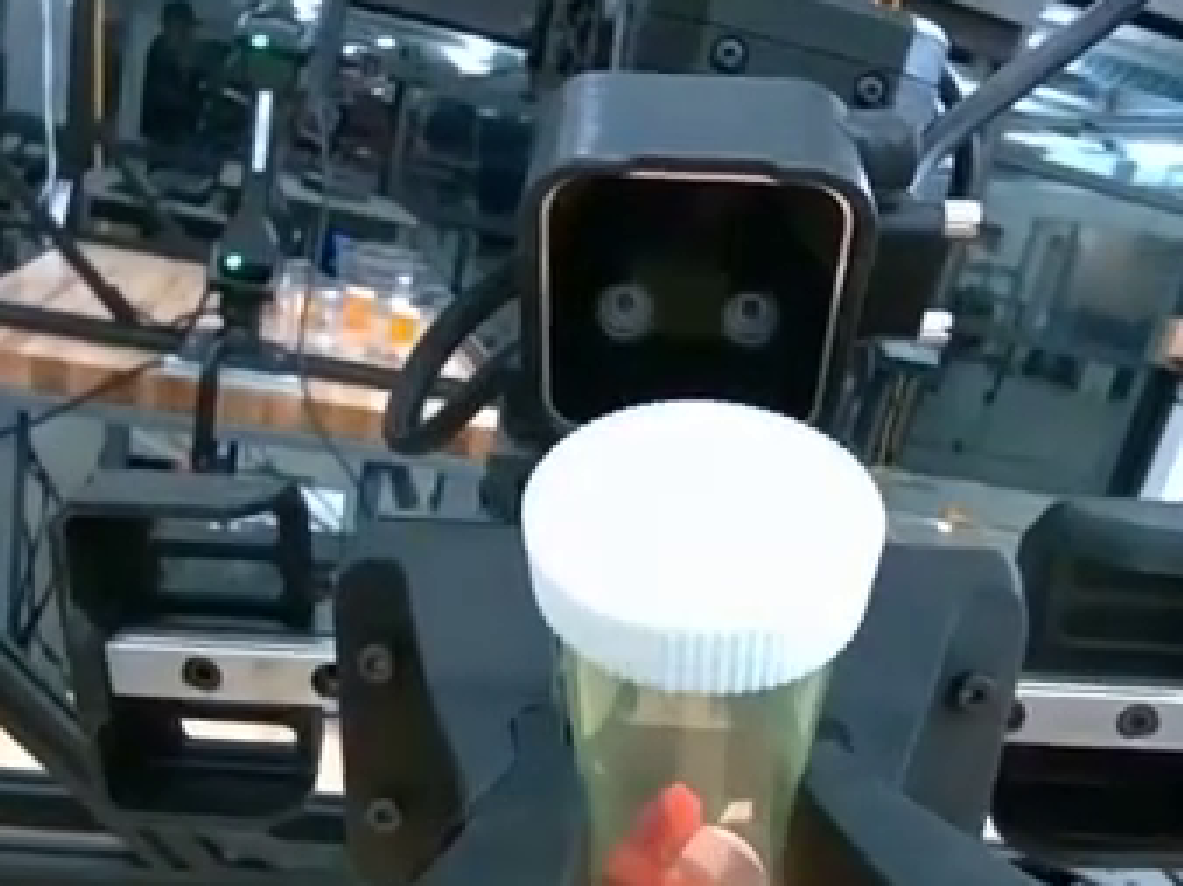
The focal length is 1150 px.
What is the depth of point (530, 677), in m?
0.146
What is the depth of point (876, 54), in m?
0.204
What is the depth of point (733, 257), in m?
0.161
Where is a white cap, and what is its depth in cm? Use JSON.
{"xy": [708, 527], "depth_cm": 8.1}
